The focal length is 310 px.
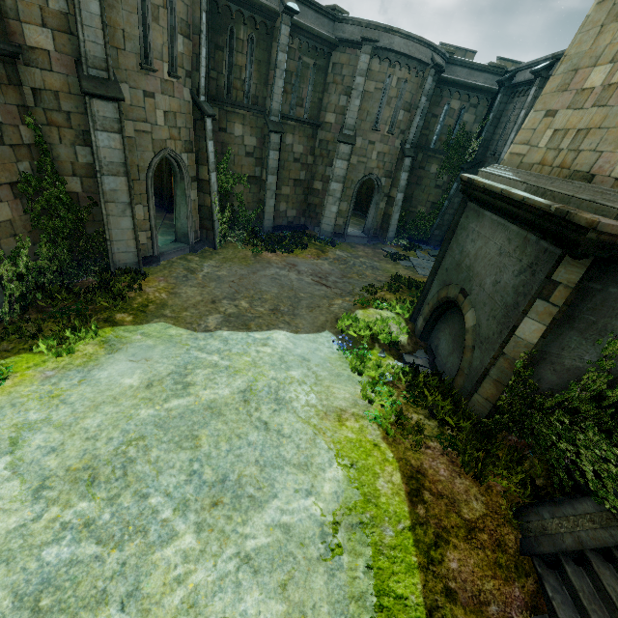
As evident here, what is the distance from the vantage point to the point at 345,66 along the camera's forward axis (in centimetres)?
1581

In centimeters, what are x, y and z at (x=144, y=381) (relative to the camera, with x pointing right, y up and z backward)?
(-355, -157, -666)

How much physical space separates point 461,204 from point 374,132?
10.6 meters

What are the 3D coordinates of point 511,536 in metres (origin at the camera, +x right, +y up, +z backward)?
(3.40, -3.82, -5.20)

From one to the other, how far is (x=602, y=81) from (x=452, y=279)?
4.84m

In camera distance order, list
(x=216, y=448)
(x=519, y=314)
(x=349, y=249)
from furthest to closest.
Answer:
(x=349, y=249) → (x=519, y=314) → (x=216, y=448)

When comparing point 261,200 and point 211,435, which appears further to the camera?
point 261,200

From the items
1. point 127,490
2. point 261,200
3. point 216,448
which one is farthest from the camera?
point 261,200

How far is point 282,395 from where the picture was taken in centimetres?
686

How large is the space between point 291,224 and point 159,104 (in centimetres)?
968

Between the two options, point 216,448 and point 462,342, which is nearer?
point 216,448

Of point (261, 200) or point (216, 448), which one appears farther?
point (261, 200)

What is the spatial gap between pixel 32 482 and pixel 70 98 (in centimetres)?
973

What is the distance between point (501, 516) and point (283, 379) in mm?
4814

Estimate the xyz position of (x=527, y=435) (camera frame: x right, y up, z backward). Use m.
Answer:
(4.73, -2.75, -6.69)

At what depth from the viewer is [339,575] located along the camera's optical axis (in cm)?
429

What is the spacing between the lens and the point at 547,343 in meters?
5.88

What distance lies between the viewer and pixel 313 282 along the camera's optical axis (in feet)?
42.9

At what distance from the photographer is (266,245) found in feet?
50.8

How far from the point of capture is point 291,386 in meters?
7.14

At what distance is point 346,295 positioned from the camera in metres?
12.3

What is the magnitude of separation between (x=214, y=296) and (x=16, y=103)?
23.2 ft

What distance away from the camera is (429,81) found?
661 inches
